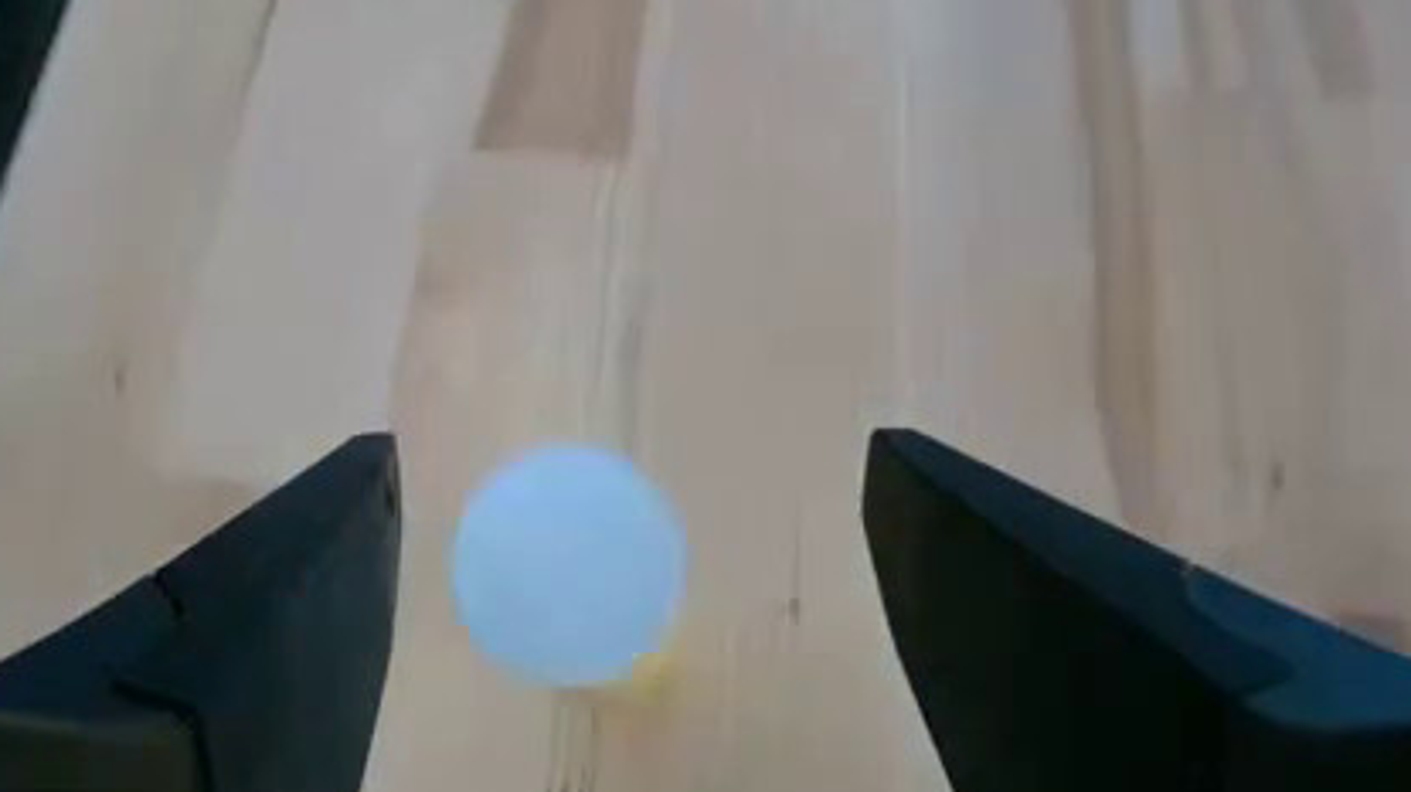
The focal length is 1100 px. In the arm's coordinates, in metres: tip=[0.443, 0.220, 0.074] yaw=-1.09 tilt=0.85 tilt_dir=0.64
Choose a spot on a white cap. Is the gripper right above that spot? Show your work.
White cap: at (569, 565)
Spot straight below the gripper: (667, 526)
Offset right in the picture ~ -0.011 m
Offset up in the picture ~ -0.004 m
Picture right, in the arm's axes = (cos(yaw), sin(yaw)) = (cos(-1.09), sin(-1.09)) = (0.462, -0.887)
Picture up, in the arm's axes = (-sin(yaw), cos(yaw)) = (0.887, 0.462)
Move = offset right * picture right + offset up * picture up = -0.011 * (0.462, -0.887) + (-0.004) * (0.887, 0.462) = (-0.009, 0.008) m
New position = tip + move = (0.443, 0.220) + (-0.009, 0.008) = (0.434, 0.228) m
Length of the move = sqrt((-0.009)**2 + 0.008**2) = 0.012 m
Lined up (within 0.02 m)? 0.012 < 0.02, so yes
